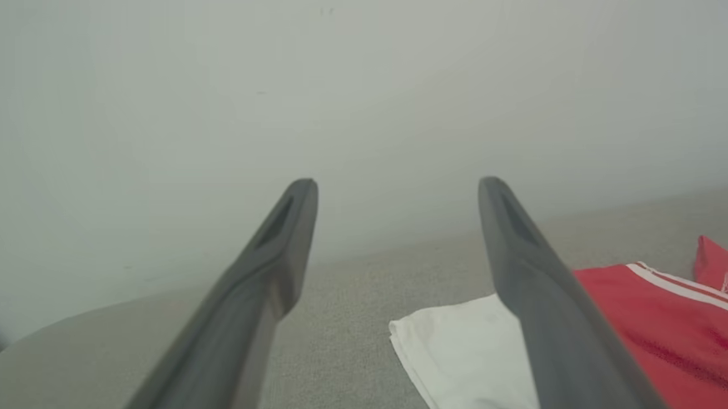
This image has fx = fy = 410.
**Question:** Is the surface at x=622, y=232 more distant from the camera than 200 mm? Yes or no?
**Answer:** yes

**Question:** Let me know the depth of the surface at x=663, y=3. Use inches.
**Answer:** 19.4 in or so.

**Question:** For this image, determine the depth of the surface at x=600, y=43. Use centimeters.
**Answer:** Roughly 51.8 cm from the viewpoint.

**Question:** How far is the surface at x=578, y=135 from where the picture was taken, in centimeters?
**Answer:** About 58.0 cm.

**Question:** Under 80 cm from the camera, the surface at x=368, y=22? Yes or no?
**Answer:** yes

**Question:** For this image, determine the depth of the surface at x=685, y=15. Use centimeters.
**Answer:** It's roughly 49.9 cm from the lens.

